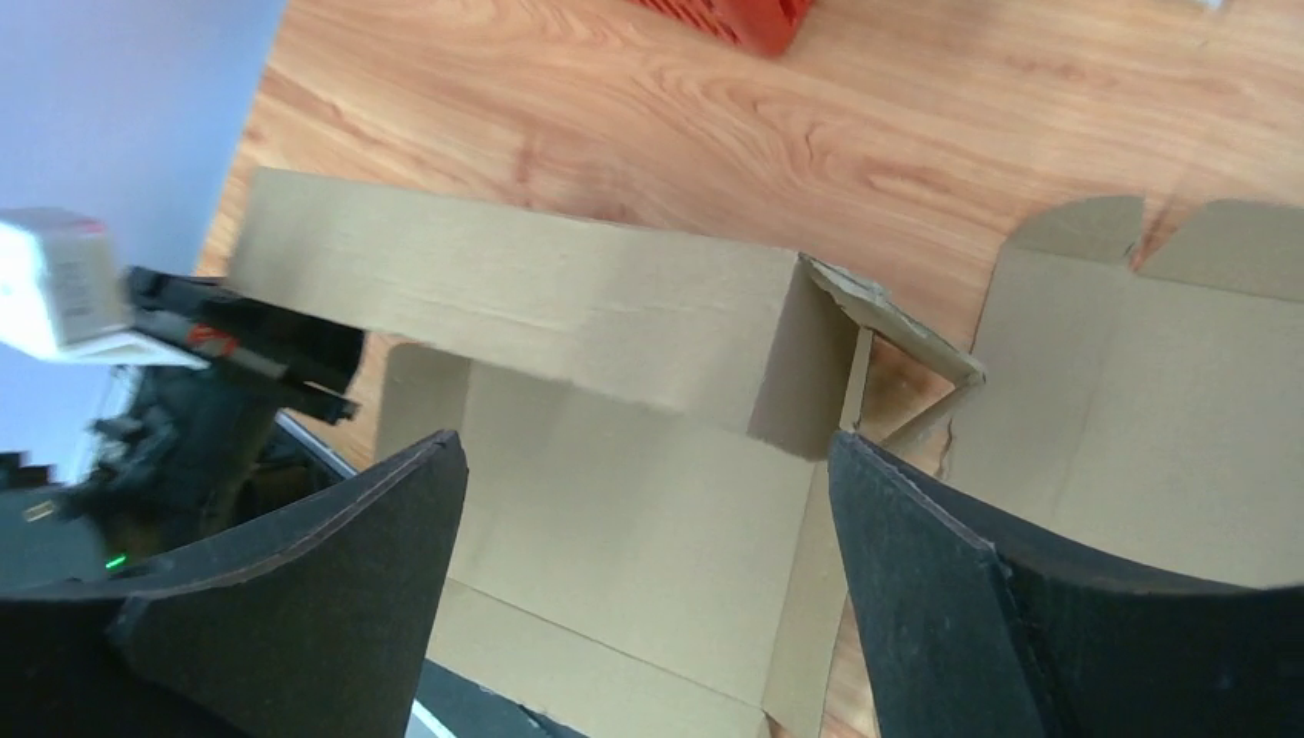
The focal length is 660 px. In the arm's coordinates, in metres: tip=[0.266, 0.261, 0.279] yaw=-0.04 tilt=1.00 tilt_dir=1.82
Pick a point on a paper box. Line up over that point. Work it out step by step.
Paper box: at (640, 360)
Where the gripper would land: (712, 433)
Gap right in the image ≈ -0.025 m
Gap up in the image ≈ 0.024 m
Image right, in the arm's axes = (cos(yaw), sin(yaw)) = (cos(-0.04), sin(-0.04)) = (0.999, -0.040)
Image up, in the arm's axes = (-sin(yaw), cos(yaw)) = (0.040, 0.999)
Move = gap right × image right + gap up × image up = -0.025 × (0.999, -0.040) + 0.024 × (0.040, 0.999) = (-0.024, 0.025) m
Target = tip + move = (0.266, 0.261) + (-0.024, 0.025) = (0.242, 0.286) m
Length of the move = √((-0.024)² + 0.025²) = 0.035 m
Already lined up (within 0.02 m)? 0.035 ≥ 0.02, so no
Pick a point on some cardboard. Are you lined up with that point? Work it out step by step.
Cardboard: at (1129, 431)
Where the gripper would land: (712, 433)
Gap right in the image ≈ 0.153 m
Gap up in the image ≈ -0.005 m
Image right, in the arm's axes = (cos(yaw), sin(yaw)) = (cos(-0.04), sin(-0.04)) = (0.999, -0.040)
Image up, in the arm's axes = (-sin(yaw), cos(yaw)) = (0.040, 0.999)
Move = gap right × image right + gap up × image up = 0.153 × (0.999, -0.040) + (-0.005) × (0.040, 0.999) = (0.153, -0.011) m
Target = tip + move = (0.266, 0.261) + (0.153, -0.011) = (0.419, 0.250) m
Length of the move = √(0.153² + (-0.011)²) = 0.153 m
Lined up (within 0.02 m)? 0.153 ≥ 0.02, so no
